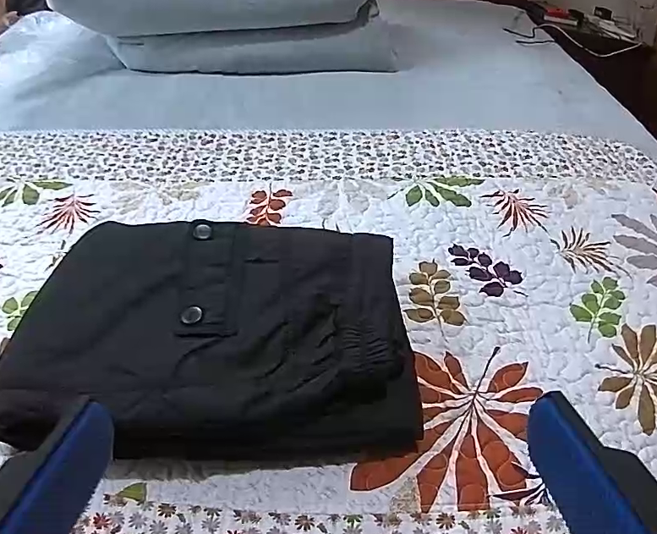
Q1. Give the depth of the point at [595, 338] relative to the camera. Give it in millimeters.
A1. 454 mm

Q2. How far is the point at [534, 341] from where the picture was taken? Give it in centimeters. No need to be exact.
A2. 46 cm

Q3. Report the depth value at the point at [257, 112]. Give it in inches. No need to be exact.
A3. 35 in

